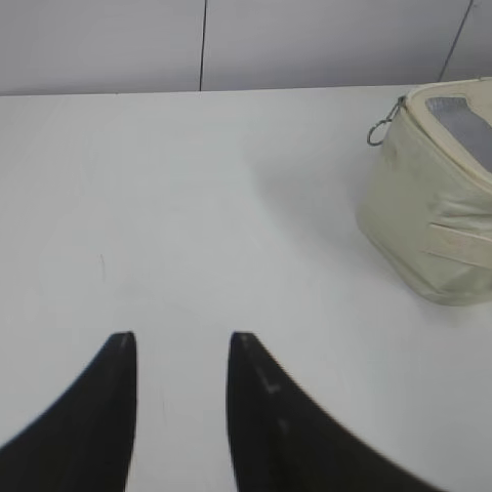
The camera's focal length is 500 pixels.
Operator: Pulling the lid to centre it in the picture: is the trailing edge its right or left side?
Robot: right
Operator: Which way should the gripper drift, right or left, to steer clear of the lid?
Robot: left
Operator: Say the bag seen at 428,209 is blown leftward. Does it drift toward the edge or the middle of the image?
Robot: the middle
